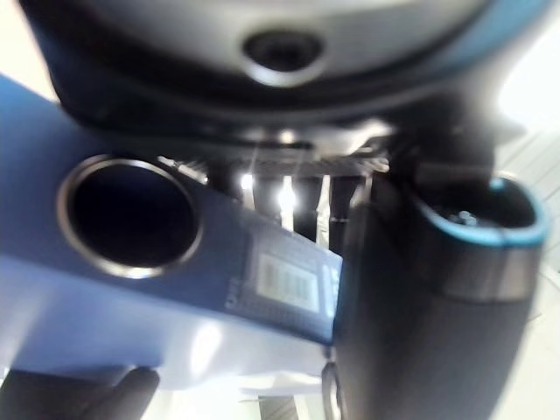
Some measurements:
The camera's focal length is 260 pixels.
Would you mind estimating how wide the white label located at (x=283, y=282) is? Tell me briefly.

Roughly 0.5 inches.

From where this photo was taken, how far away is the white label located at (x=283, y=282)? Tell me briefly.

Looks like 3.2 inches.

